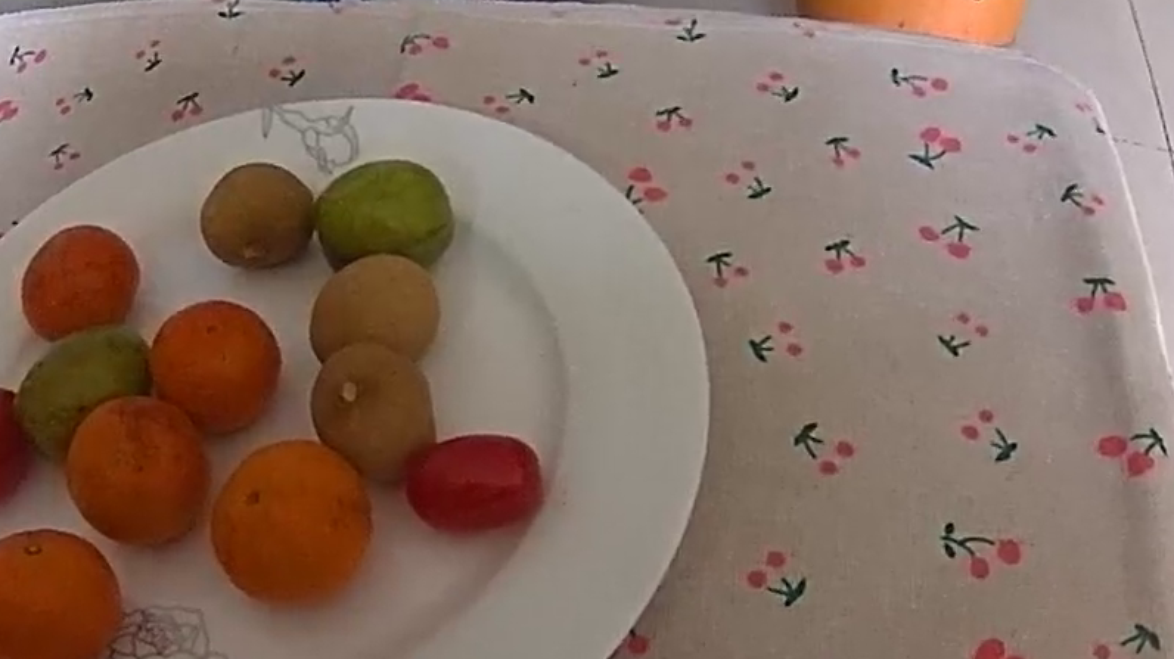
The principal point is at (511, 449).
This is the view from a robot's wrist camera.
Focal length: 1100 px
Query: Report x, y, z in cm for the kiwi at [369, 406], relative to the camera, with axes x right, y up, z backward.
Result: (-2.9, 0.5, -22.1)
